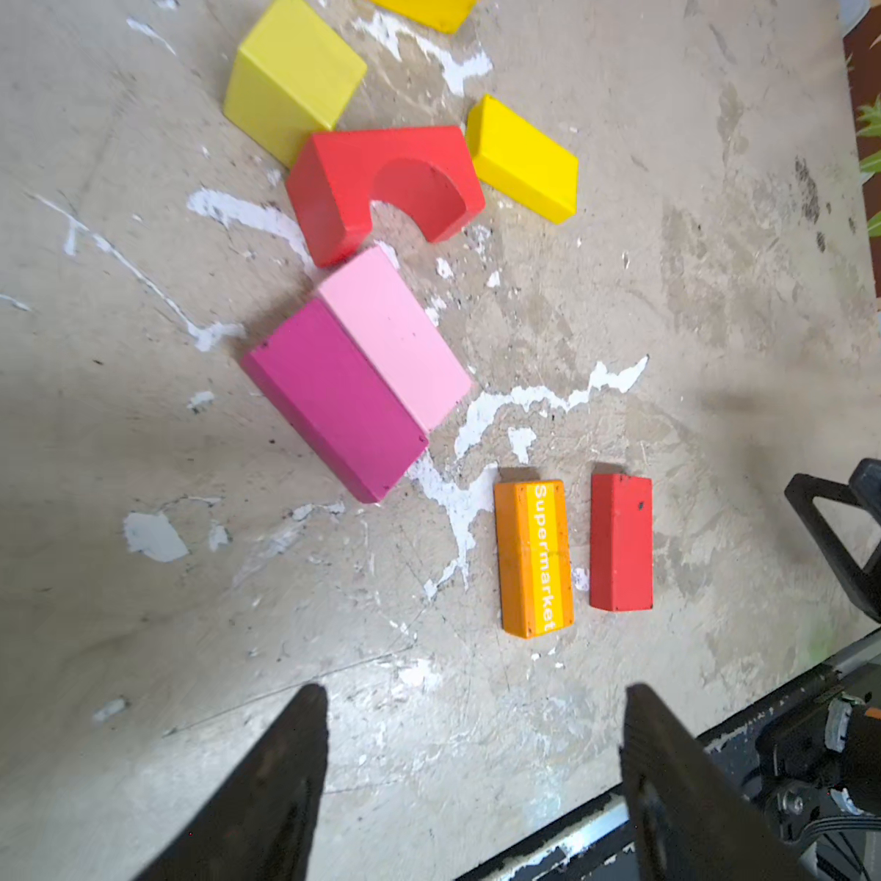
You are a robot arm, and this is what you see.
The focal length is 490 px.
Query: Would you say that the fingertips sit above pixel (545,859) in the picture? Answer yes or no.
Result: Yes.
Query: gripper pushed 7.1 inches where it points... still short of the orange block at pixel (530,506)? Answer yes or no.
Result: no
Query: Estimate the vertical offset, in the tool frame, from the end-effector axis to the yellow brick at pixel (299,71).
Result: The up/down move of the end effector in its own frame that lines it up with the yellow brick at pixel (299,71) is 4.4 inches up.
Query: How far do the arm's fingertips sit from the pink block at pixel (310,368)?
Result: The distance separating the pink block at pixel (310,368) from the fingertips is 4.2 inches.
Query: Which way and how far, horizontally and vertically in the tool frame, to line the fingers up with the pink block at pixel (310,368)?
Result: The in-plane displacement from the gripper axis to the pink block at pixel (310,368) amounts to 2.0 inches left and 1.4 inches up.
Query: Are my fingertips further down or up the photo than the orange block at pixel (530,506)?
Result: The fingertips are further down in the photo.
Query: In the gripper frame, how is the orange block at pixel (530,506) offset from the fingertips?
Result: The fingertips will meet the orange block at pixel (530,506) after a gripper-frame move of 1.0 inches right, 1.1 inches down and 4.2 inches forward.
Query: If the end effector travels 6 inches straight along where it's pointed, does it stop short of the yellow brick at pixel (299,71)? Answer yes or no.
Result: no
